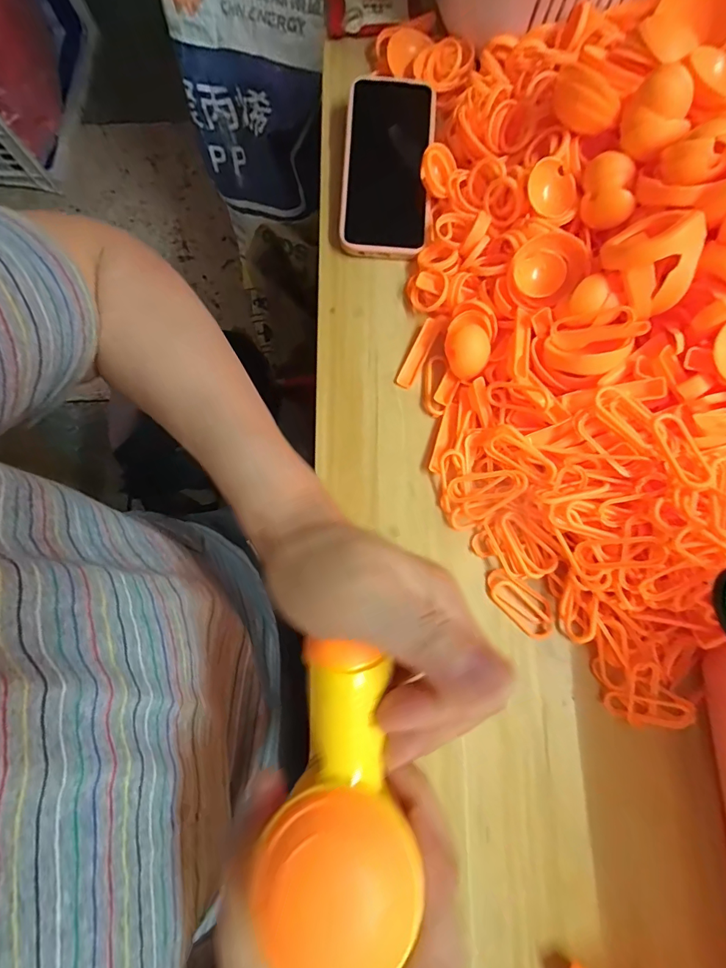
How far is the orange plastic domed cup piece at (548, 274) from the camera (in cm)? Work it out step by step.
Endpoints: (508, 268), (590, 268)
Actual span ~ 6.5 cm
Span in pixels = 590 - 508 = 82 px
Focal length ~ 420 px
Depth = focal length * actual span / span in pixels = 420 * 6.5 / 82 = 33.3 cm
